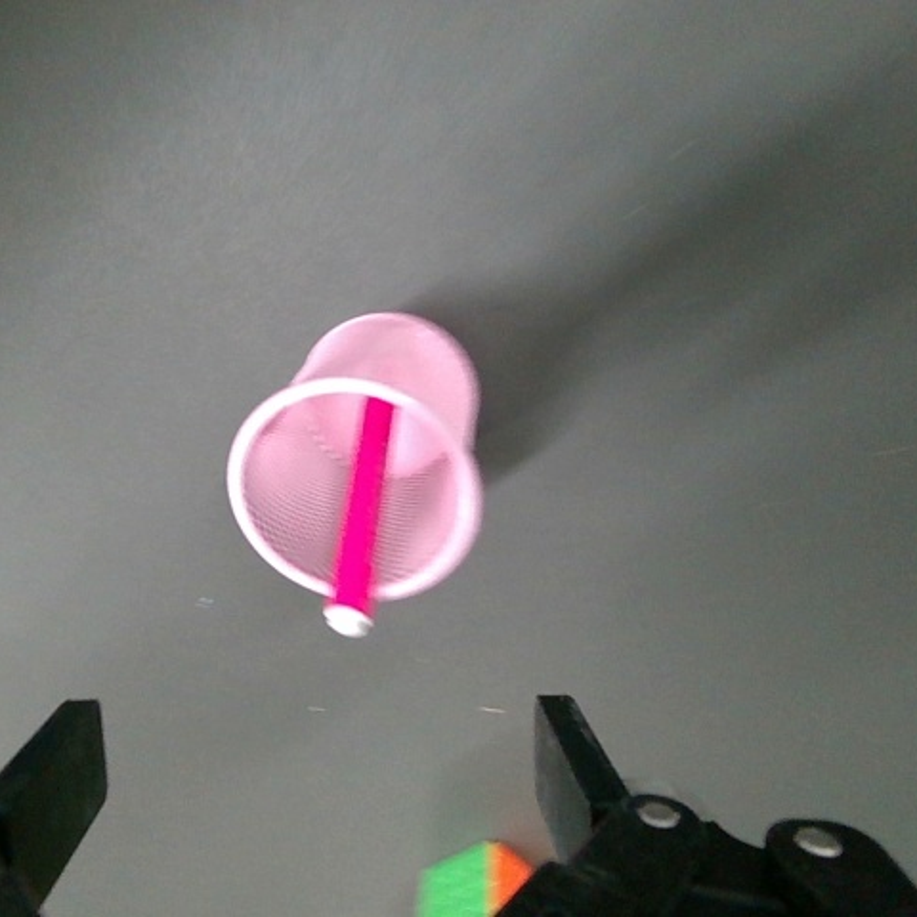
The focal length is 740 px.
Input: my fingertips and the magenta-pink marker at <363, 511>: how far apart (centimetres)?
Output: 12.2
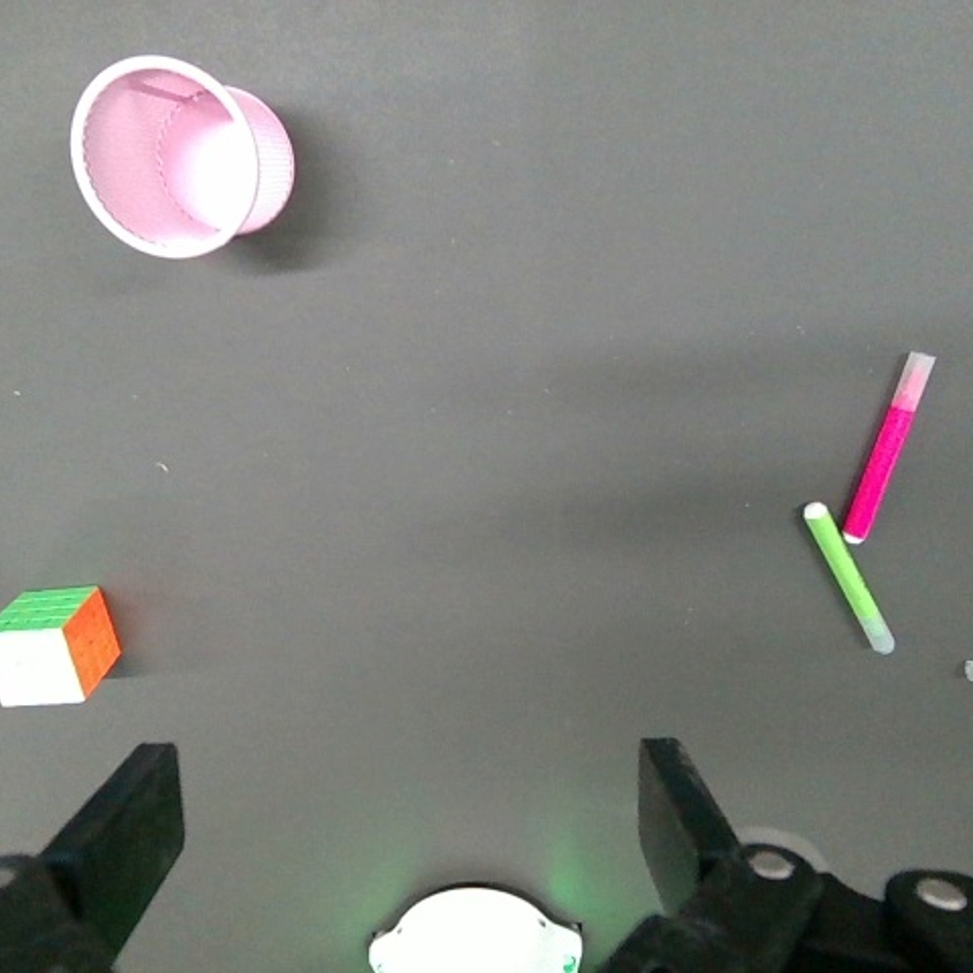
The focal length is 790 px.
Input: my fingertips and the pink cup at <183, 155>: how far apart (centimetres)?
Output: 42.5
